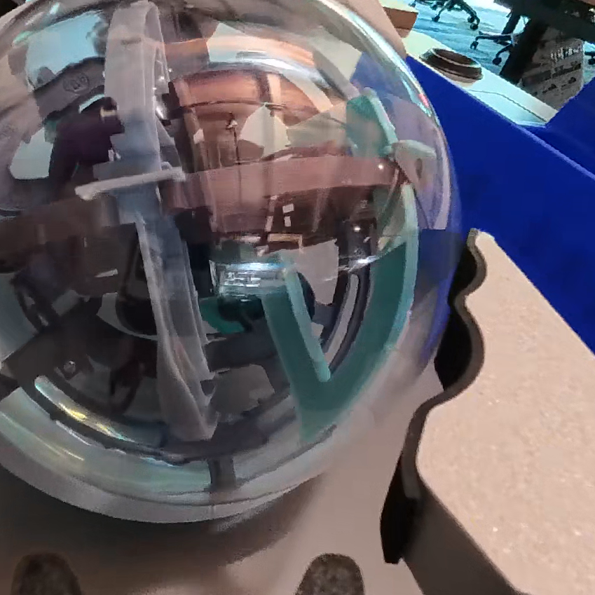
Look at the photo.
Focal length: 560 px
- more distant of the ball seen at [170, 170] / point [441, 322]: point [441, 322]
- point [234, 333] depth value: 11 cm
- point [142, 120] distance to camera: 11 cm
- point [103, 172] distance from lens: 11 cm
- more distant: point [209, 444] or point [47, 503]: point [47, 503]
